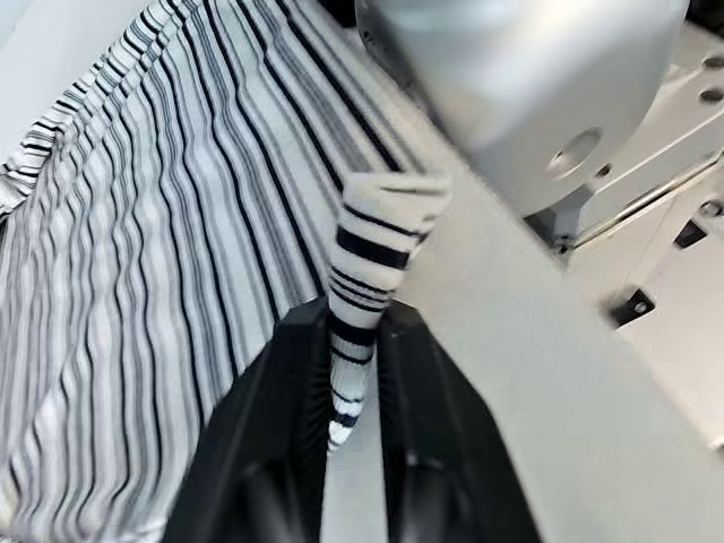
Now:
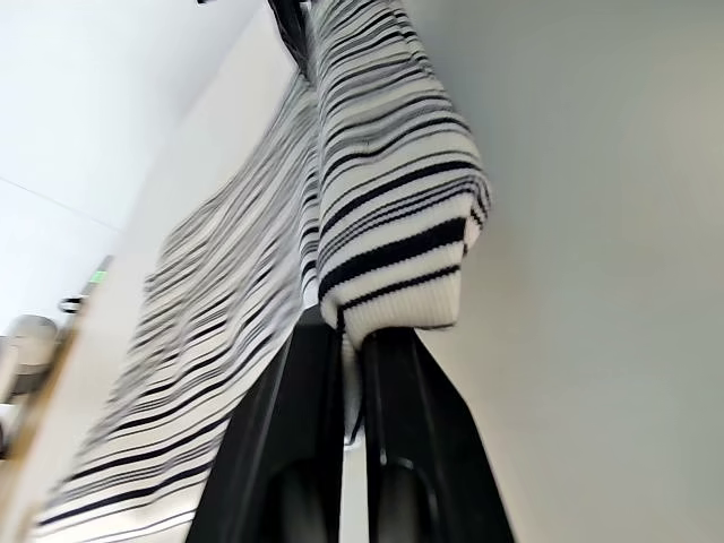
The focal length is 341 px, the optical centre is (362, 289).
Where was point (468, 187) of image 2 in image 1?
moved
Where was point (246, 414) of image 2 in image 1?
on the gripper
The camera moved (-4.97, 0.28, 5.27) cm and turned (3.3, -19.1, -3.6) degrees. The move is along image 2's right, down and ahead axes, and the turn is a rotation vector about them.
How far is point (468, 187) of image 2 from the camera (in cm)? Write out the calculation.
In image 1: it moved, so can't triangulate
Estimated depth ≈ 7.8 cm
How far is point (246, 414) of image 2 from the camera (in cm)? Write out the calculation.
In image 1: it moves with the camera, so can't triangulate
Estimated depth ≈ 6.1 cm
